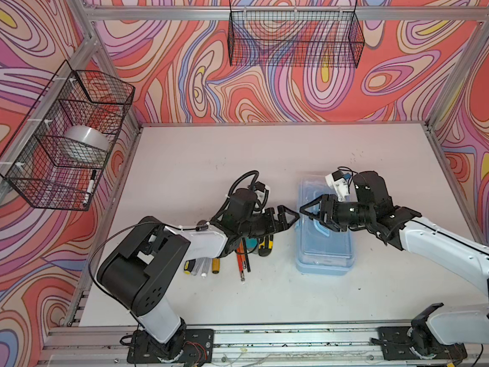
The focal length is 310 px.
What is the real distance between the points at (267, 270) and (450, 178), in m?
0.749
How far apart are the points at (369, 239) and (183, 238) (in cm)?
62.8
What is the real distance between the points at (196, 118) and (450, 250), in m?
0.999
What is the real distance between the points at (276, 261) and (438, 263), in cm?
45.4
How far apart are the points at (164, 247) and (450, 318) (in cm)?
54.4
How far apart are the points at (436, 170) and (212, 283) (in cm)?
84.6
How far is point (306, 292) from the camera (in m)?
0.841
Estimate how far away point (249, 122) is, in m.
1.280
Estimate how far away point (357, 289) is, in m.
0.834
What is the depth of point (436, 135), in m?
1.267
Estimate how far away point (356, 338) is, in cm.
76.7
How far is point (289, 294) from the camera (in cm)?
83.4
